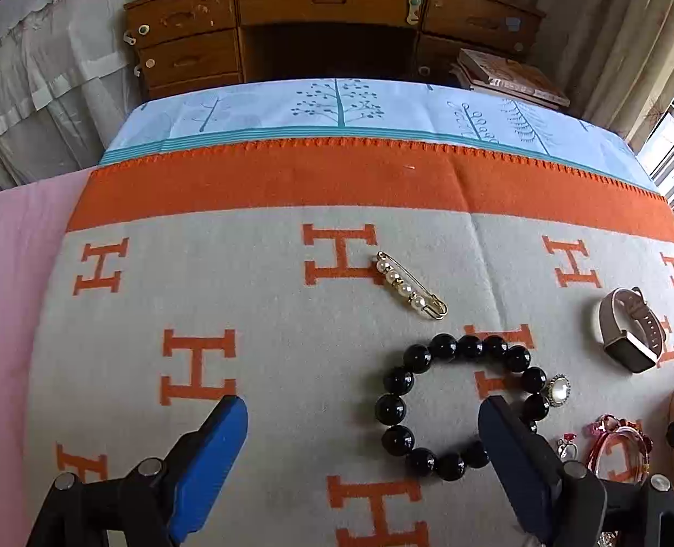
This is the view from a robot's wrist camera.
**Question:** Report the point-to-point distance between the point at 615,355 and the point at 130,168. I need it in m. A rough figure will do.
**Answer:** 0.42

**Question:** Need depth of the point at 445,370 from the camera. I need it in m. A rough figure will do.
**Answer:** 0.17

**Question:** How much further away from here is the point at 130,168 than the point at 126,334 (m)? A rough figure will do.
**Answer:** 0.08

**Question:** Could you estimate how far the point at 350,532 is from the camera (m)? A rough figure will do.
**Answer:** 0.12

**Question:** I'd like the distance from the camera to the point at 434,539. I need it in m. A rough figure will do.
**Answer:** 0.12

